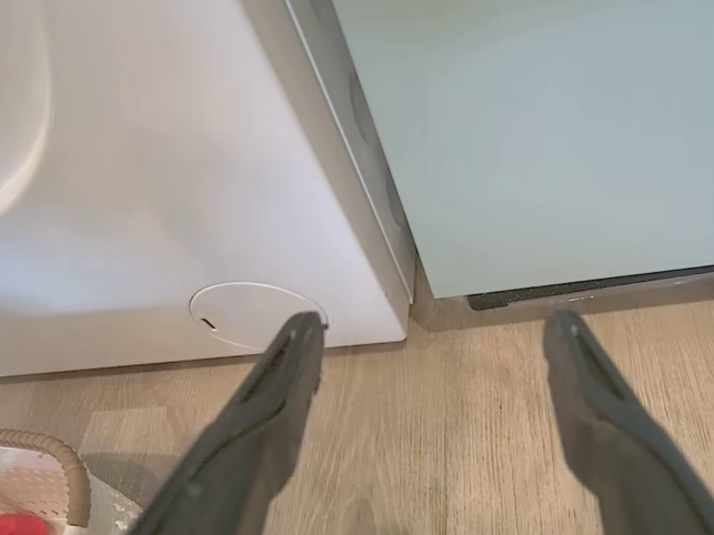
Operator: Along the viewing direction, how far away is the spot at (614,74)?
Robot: ~252 mm
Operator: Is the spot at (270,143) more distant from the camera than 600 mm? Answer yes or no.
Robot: No
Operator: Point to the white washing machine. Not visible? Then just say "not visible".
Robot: (108,114)
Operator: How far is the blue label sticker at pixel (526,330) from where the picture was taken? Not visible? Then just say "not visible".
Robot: not visible
